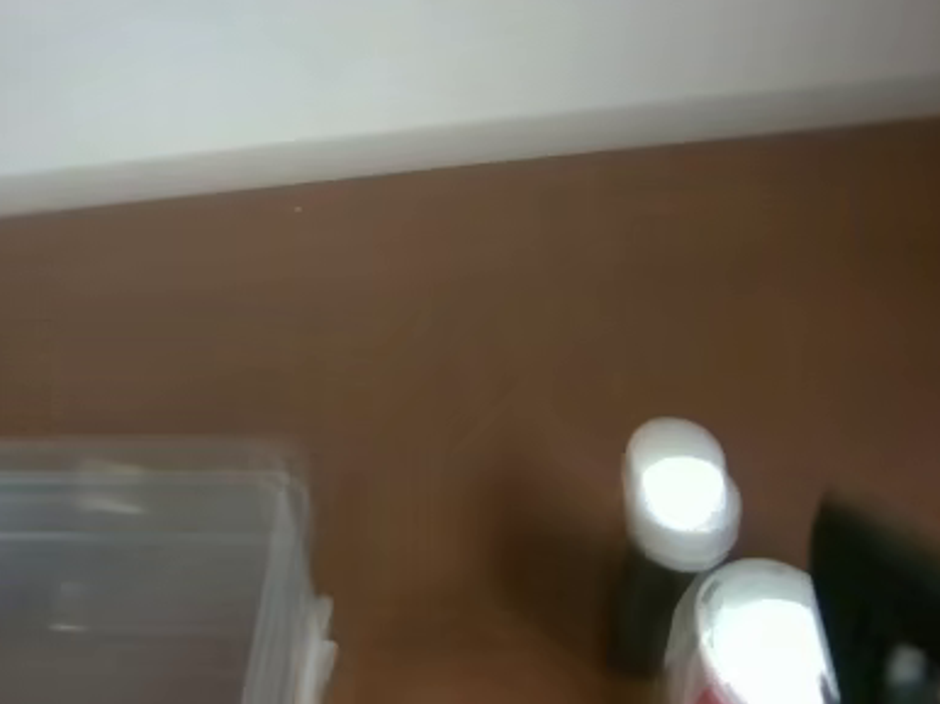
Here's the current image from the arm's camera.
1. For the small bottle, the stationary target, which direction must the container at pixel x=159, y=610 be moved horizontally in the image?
Right.
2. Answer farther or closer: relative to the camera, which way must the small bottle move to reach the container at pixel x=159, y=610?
Farther.
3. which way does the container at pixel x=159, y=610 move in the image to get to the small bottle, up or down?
Up.
